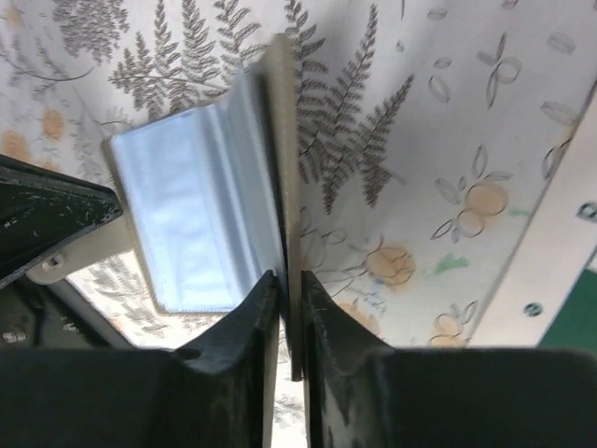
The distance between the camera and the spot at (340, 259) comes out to 6.8 inches.
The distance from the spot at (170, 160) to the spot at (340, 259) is 3.7 inches.
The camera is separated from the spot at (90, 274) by 10.5 inches.
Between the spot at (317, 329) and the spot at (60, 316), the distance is 11.0 inches.
